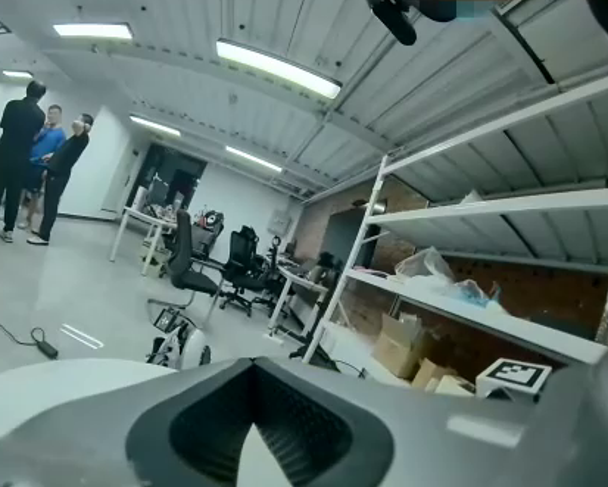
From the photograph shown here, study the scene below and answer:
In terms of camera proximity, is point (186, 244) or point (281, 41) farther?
point (281, 41)

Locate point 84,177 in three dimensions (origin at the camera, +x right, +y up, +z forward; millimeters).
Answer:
(-3995, 1310, 2769)

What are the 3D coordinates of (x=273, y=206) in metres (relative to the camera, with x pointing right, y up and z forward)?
(-0.616, 0.762, 4.525)

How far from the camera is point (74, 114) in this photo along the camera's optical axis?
7.316ft

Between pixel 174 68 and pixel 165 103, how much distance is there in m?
1.583

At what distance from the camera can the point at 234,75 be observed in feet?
7.236

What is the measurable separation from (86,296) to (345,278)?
2064 millimetres

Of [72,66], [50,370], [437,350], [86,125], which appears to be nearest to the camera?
[50,370]

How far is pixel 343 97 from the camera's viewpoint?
2321 millimetres

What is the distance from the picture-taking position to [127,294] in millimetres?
1595

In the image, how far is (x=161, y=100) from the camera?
313.6 cm

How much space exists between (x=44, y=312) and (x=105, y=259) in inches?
60.57

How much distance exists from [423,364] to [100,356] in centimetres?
162.7

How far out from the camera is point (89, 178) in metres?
2.894

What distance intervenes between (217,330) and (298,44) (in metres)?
2.857

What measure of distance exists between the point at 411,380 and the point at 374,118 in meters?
2.684

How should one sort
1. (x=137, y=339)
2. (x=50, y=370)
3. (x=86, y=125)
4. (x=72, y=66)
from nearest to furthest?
1. (x=50, y=370)
2. (x=137, y=339)
3. (x=86, y=125)
4. (x=72, y=66)

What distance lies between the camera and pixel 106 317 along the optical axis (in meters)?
1.137

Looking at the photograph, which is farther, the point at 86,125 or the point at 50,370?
the point at 86,125

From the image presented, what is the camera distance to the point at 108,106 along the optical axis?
8.981 ft

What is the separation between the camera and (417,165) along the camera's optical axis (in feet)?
4.926

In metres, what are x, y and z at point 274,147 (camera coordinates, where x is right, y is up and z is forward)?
(-0.511, 1.864, 4.112)

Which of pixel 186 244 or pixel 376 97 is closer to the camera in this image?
pixel 186 244
